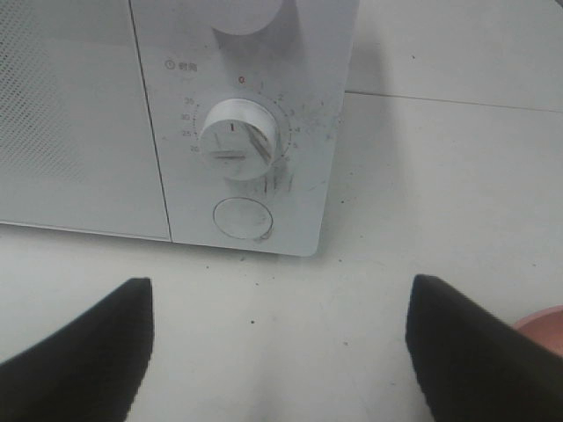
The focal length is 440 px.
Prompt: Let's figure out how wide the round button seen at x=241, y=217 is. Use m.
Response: roughly 0.035 metres

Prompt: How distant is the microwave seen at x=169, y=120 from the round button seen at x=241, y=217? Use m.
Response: roughly 0.072 metres

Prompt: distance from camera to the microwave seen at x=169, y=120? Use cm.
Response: roughly 22.0 centimetres

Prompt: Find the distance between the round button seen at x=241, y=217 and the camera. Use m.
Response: roughly 0.260 metres

